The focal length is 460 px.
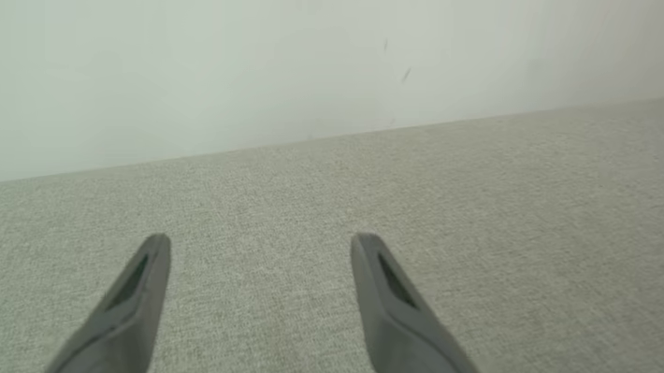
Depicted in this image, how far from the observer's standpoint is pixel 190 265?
0.202 m

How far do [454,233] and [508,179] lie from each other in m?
0.076

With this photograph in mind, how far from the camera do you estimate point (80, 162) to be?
45.1 centimetres

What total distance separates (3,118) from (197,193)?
0.944 ft

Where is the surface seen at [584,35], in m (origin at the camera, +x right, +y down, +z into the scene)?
(0.306, -0.184, 0.617)

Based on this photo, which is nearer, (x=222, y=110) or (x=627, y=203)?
(x=627, y=203)

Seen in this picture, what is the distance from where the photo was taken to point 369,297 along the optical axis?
9.0cm

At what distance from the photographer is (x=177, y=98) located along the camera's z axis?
462 mm

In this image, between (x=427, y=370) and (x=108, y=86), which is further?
(x=108, y=86)

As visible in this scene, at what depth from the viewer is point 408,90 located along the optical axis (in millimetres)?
560

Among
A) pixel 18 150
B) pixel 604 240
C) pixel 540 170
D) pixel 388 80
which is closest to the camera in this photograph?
pixel 604 240

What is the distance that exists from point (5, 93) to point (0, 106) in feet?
0.047

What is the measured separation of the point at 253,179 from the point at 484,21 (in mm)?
391

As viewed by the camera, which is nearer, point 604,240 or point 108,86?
point 604,240

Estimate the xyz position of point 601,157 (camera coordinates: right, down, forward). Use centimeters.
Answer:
(17.2, -1.8, 32.7)

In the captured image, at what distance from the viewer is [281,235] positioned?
227mm

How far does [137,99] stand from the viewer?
1.462 ft

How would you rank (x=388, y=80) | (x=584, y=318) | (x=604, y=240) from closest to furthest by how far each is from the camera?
1. (x=584, y=318)
2. (x=604, y=240)
3. (x=388, y=80)

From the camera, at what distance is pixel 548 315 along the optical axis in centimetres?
18.8

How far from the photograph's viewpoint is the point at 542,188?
0.922ft

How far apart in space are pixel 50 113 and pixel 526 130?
43.1 cm

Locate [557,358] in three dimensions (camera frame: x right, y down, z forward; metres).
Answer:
(0.077, 0.060, 0.170)

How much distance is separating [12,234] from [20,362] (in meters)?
0.102
